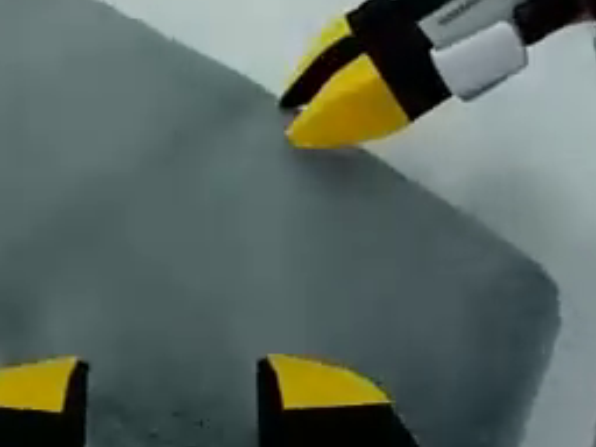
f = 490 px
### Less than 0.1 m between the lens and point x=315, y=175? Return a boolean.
False

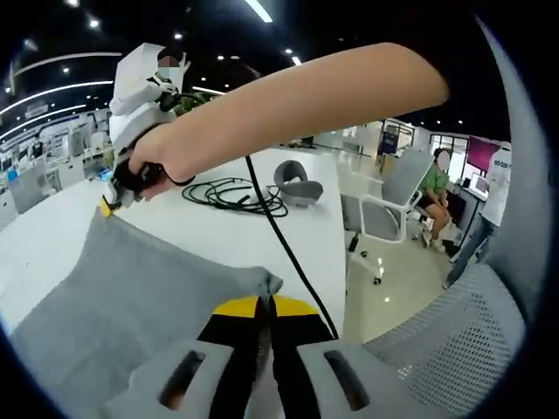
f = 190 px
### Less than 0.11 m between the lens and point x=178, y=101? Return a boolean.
False

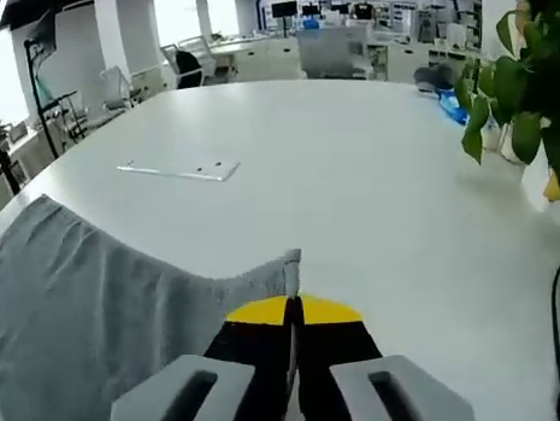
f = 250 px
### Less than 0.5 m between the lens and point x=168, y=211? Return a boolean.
True

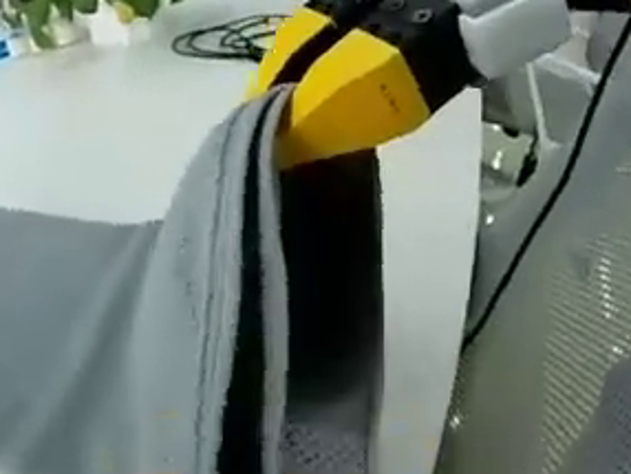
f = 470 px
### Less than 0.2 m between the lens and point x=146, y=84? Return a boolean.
False

